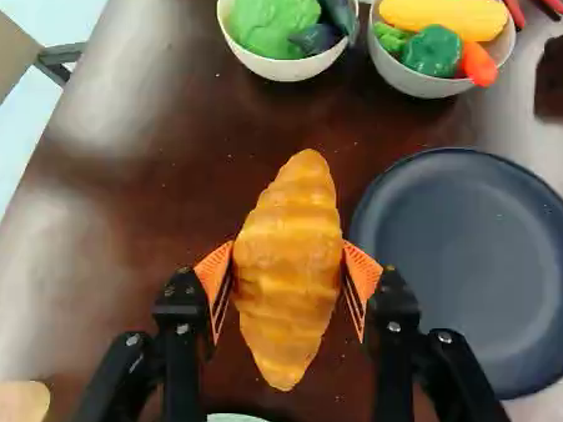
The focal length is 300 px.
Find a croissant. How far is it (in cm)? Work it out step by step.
Location: (287, 249)
Endpoints: (287, 161), (287, 390)
Apparent size = 390 - 161 = 229 px
Actual size ≈ 13.4 cm
Distance from the camera = focal length × actual size / apparent size = 300 × 13.4 / 229 = 17.6 cm
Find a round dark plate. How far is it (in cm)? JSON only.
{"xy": [489, 249], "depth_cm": 31.9}
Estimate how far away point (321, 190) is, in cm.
18.2
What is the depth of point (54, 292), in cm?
31.6
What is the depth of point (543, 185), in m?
0.328
